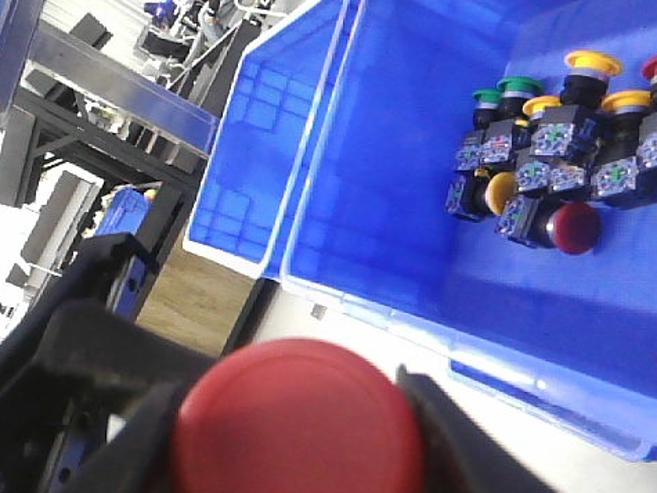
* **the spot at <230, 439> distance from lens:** 97 mm
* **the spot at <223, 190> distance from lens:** 1028 mm
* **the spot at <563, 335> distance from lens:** 511 mm
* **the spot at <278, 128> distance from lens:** 1046 mm
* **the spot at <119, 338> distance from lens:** 172 mm
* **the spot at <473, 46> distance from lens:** 655 mm
